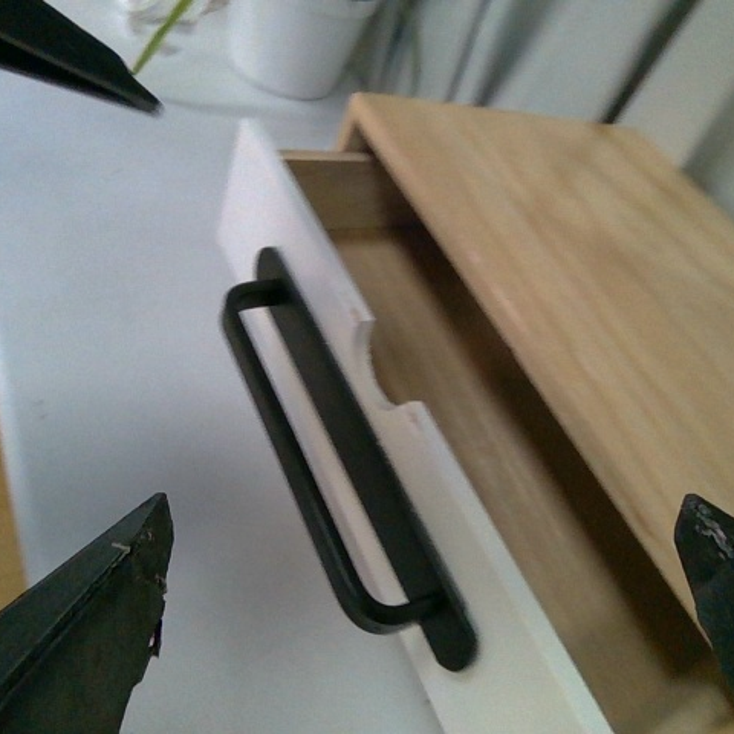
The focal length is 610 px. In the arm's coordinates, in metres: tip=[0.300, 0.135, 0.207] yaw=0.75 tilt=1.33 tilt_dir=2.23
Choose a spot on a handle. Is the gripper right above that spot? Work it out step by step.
Handle: at (435, 607)
Going straight down, the gripper lands at: (293, 656)
Offset right in the image ≈ 0.061 m
Offset up in the image ≈ 0.040 m
Image right, in the arm's axes = (cos(yaw), sin(yaw)) = (cos(0.75), sin(0.75)) = (0.732, 0.682)
Image up, in the arm's axes = (-sin(yaw), cos(yaw)) = (-0.682, 0.732)
Move = offset right · image right + offset up · image up = 0.061 · (0.732, 0.682) + 0.040 · (-0.682, 0.732) = (0.017, 0.071) m
Goal = tip + move = (0.300, 0.135) + (0.017, 0.071) = (0.317, 0.206) m
Distance to move = √(0.017² + 0.071²) = 0.073 m
Lined up (within 0.02 m)? 0.073 ≥ 0.02, so no
